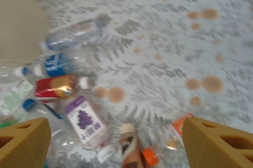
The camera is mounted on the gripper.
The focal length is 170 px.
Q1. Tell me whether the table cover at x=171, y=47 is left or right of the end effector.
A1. Right.

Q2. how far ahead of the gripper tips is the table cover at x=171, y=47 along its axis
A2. About 34.0 cm.

